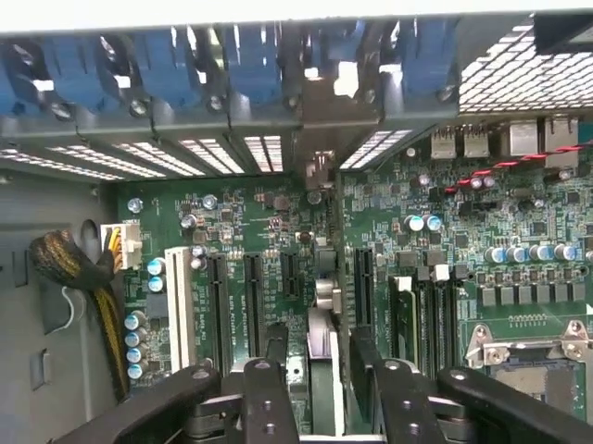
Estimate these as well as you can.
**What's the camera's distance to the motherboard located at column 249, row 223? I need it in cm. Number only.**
20.5

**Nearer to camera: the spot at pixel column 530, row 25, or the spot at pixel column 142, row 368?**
spot at pixel column 530, row 25

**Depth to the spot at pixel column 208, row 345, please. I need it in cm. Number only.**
20.4

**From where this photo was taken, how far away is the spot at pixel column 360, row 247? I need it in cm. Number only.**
20.6

